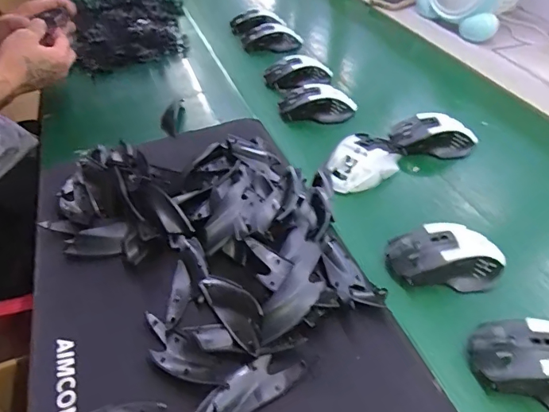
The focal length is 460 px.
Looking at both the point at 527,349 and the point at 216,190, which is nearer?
the point at 527,349

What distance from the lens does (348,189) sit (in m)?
0.556

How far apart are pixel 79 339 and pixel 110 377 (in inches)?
2.15

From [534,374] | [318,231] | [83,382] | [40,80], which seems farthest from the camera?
[40,80]

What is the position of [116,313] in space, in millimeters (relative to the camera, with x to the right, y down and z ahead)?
(-147, 100, 433)

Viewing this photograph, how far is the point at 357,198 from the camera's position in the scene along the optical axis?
59.5 centimetres

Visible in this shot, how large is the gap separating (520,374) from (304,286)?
0.179 meters

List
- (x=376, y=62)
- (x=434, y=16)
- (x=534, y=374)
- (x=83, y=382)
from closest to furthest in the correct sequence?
(x=534, y=374) → (x=83, y=382) → (x=434, y=16) → (x=376, y=62)

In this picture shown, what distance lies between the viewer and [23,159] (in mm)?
791

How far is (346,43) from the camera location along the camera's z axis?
1.332m

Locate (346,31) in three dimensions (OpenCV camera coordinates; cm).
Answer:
(20.1, -49.1, 130.1)

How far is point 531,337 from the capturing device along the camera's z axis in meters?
0.363

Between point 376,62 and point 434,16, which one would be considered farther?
point 376,62

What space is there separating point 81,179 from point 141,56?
15.02 inches

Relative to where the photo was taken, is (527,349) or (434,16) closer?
(527,349)

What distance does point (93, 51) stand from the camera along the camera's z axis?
2.802 ft

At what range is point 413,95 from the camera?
1238 millimetres

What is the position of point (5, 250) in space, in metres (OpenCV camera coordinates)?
(-0.432, 0.071, 0.749)

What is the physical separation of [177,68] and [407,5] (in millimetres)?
566

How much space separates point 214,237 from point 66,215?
19.4 cm

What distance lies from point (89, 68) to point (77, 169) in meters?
0.336

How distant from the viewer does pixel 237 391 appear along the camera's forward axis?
36.1 cm

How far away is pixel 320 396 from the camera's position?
1.183ft
